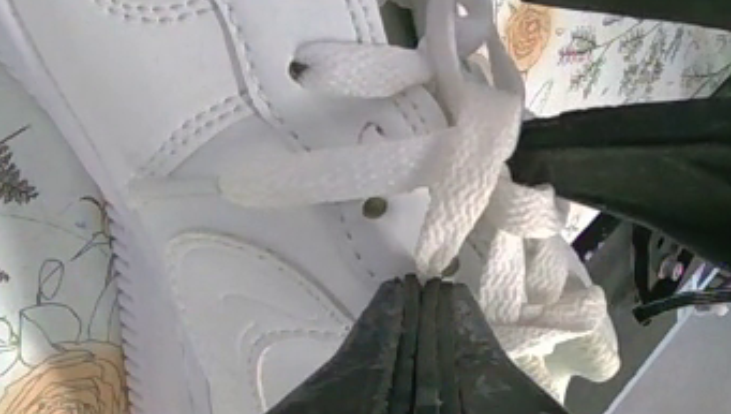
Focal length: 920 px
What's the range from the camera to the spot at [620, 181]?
about 5.6 in
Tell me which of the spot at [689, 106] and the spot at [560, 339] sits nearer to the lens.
the spot at [689, 106]
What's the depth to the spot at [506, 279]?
about 5.9 in
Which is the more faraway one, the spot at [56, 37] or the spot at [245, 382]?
the spot at [245, 382]
